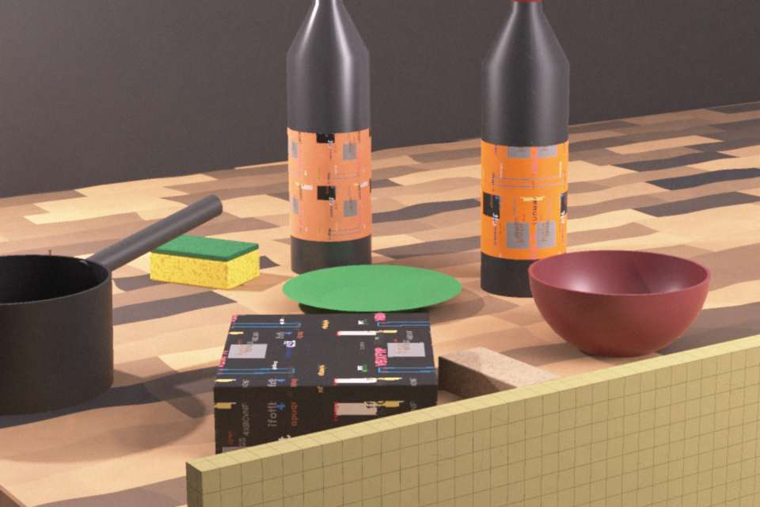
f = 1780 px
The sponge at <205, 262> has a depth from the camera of 1.84 m.
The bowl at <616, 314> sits 1.55 m from the camera.
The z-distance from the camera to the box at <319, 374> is 1.37 m.
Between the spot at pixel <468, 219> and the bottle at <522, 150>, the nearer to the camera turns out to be the bottle at <522, 150>.
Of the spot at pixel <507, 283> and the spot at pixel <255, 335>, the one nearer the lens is the spot at pixel <255, 335>.
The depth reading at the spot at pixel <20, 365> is 1.45 m.
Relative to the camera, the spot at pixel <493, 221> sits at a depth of 1.80 m.
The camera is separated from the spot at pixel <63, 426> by 1.43 m.
